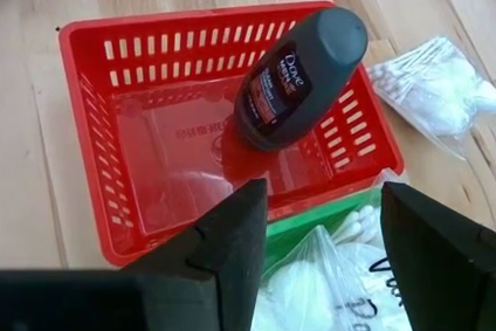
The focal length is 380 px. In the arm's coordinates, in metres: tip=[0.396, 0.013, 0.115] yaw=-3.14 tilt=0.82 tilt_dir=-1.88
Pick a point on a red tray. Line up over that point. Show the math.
Red tray: at (90, 126)
Going straight down, the gripper lands at: (236, 242)
Error right in the image ≈ -0.078 m
Error up in the image ≈ 0.039 m
Image right, in the arm's axes = (cos(yaw), sin(yaw)) = (cos(-3.14), sin(-3.14)) = (-1.000, -0.002)
Image up, in the arm's axes = (-sin(yaw), cos(yaw)) = (0.002, -1.000)
Move = error right × image right + error up × image up = -0.078 × (-1.000, -0.002) + 0.039 × (0.002, -1.000) = (0.078, -0.039) m
Target = tip + move = (0.396, 0.013) + (0.078, -0.039) = (0.474, -0.026) m
Distance to move = √(0.078² + (-0.039)²) = 0.087 m
Lined up to begin with (within 0.02 m)? 0.087 ≥ 0.02, so no
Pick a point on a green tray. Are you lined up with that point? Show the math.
Green tray: at (311, 226)
Going straight down, the gripper lands at: (236, 242)
Error right in the image ≈ 0.026 m
Error up in the image ≈ 0.003 m
Image right, in the arm's axes = (cos(yaw), sin(yaw)) = (cos(-3.14), sin(-3.14)) = (-1.000, -0.002)
Image up, in the arm's axes = (-sin(yaw), cos(yaw)) = (0.002, -1.000)
Move = error right × image right + error up × image up = 0.026 × (-1.000, -0.002) + 0.003 × (0.002, -1.000) = (-0.026, -0.003) m
Target = tip + move = (0.396, 0.013) + (-0.026, -0.003) = (0.370, 0.010) m
Distance to move = √((-0.026)² + (-0.003)²) = 0.026 m
Lined up (within 0.02 m)? 0.026 ≥ 0.02, so no
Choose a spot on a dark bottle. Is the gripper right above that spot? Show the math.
Dark bottle: at (295, 80)
Going straight down, the gripper lands at: (236, 242)
Error right in the image ≈ 0.006 m
Error up in the image ≈ 0.060 m
Image right, in the arm's axes = (cos(yaw), sin(yaw)) = (cos(-3.14), sin(-3.14)) = (-1.000, -0.002)
Image up, in the arm's axes = (-sin(yaw), cos(yaw)) = (0.002, -1.000)
Move = error right × image right + error up × image up = 0.006 × (-1.000, -0.002) + 0.060 × (0.002, -1.000) = (-0.006, -0.060) m
Target = tip + move = (0.396, 0.013) + (-0.006, -0.060) = (0.390, -0.047) m
Distance to move = √((-0.006)² + (-0.060)²) = 0.060 m
Lined up (within 0.02 m)? 0.060 ≥ 0.02, so no
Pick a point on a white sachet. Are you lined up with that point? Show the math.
White sachet: at (439, 91)
Going straight down, the gripper lands at: (236, 242)
Error right in the image ≈ 0.134 m
Error up in the image ≈ 0.106 m
Image right, in the arm's axes = (cos(yaw), sin(yaw)) = (cos(-3.14), sin(-3.14)) = (-1.000, -0.002)
Image up, in the arm's axes = (-sin(yaw), cos(yaw)) = (0.002, -1.000)
Move = error right × image right + error up × image up = 0.134 × (-1.000, -0.002) + 0.106 × (0.002, -1.000) = (-0.134, -0.106) m
Target = tip + move = (0.396, 0.013) + (-0.134, -0.106) = (0.262, -0.093) m
Distance to move = √((-0.134)² + (-0.106)²) = 0.171 m
Lined up (within 0.02 m)? 0.171 ≥ 0.02, so no
